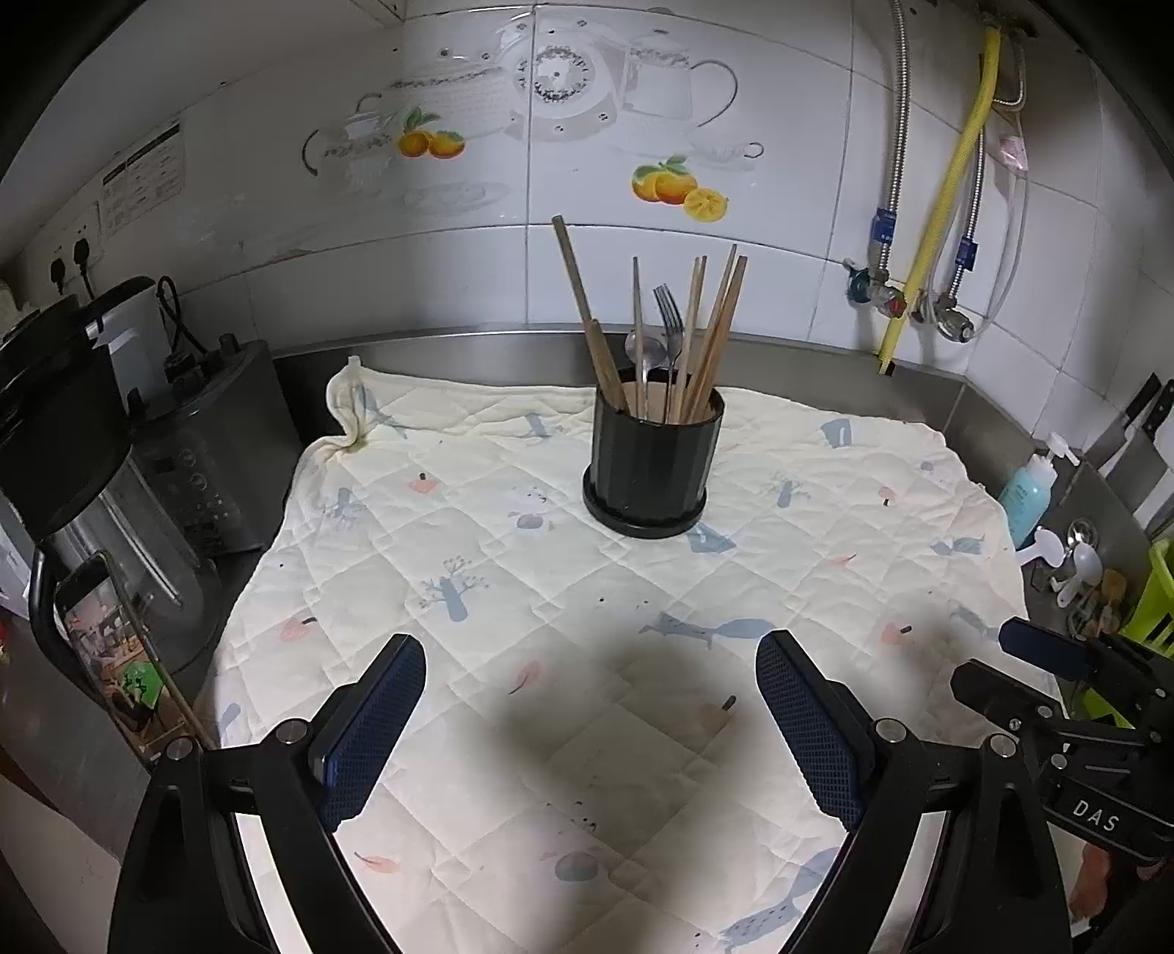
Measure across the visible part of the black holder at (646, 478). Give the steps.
Actual size ≈ 9.7 cm
Edge pixels: (592, 450), (710, 468)
Apparent size = sqrt((710 - 592)^2 + (468 - 450)^2) = 119 px
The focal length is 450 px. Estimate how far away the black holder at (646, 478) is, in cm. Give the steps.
Depth = focal length * actual size / apparent size = 450 * 9.7 / 119 = 36.7 cm
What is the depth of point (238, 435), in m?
0.30
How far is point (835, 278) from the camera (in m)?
0.42
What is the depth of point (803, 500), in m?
0.43
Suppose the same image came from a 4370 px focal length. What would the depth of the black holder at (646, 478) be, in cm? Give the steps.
Depth = focal length * actual size / apparent size = 4370 * 9.7 / 119 = 356.2 cm
